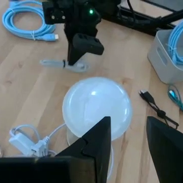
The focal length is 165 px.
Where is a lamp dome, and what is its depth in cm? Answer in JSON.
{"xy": [96, 104], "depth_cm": 22.6}
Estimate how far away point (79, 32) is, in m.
0.335
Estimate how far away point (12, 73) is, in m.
0.391
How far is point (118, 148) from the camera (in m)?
0.365
